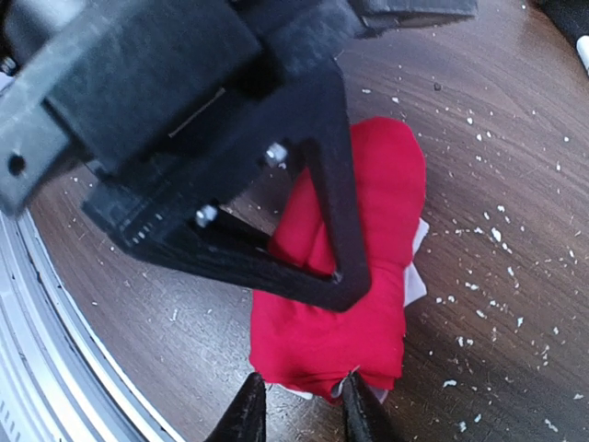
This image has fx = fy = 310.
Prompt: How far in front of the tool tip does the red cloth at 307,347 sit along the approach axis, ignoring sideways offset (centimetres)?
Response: About 1.5 cm

